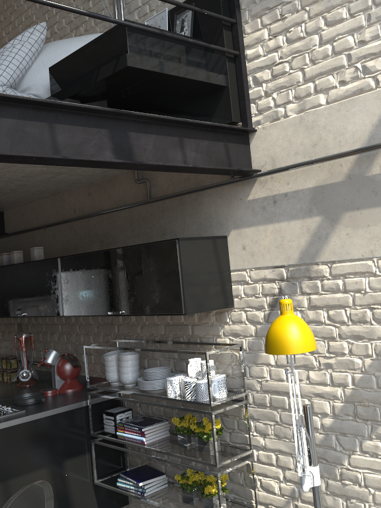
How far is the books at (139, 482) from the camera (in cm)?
379.1
